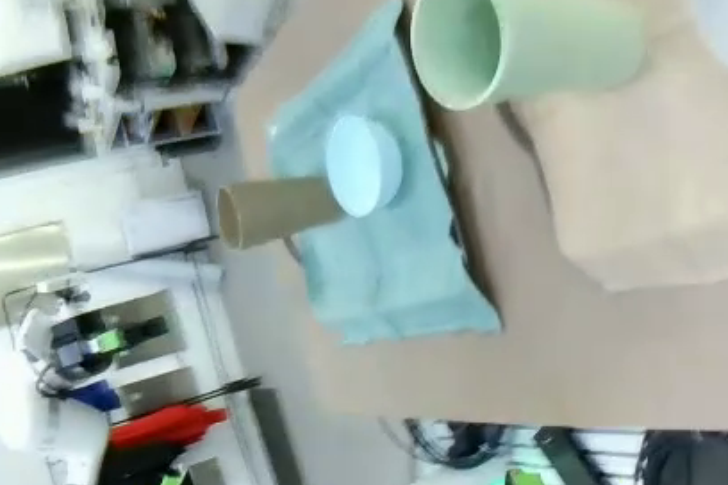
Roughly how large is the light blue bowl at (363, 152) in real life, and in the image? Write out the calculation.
Real span: about 11.2 cm
Edge pixels: (364, 116), (364, 216)
Apparent span = 216 - 116 = 100 px
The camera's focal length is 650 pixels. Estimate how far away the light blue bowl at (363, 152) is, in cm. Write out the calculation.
Distance = focal length * real span / apparent span = 650 * 11.2 / 100 = 72.8 cm
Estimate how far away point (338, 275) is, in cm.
92.3
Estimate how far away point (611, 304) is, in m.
0.52
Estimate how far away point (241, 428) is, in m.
4.48
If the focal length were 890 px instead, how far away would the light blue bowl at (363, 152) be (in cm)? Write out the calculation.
Distance = focal length * real span / apparent span = 890 * 11.2 / 100 = 99.7 cm
